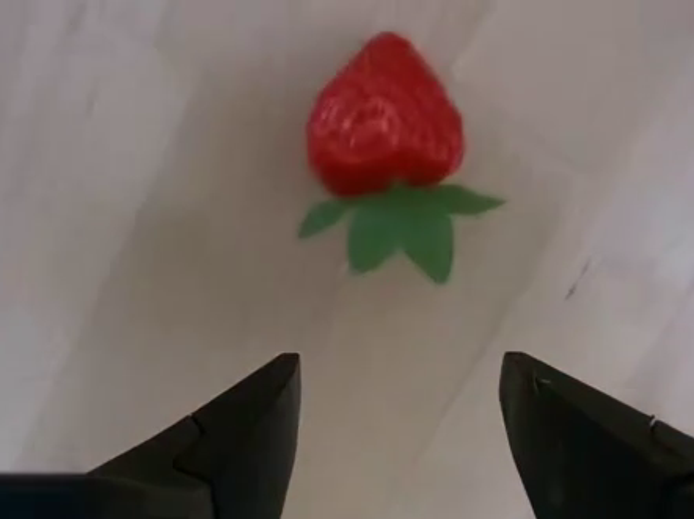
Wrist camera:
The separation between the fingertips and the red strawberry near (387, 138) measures 4.9 cm.
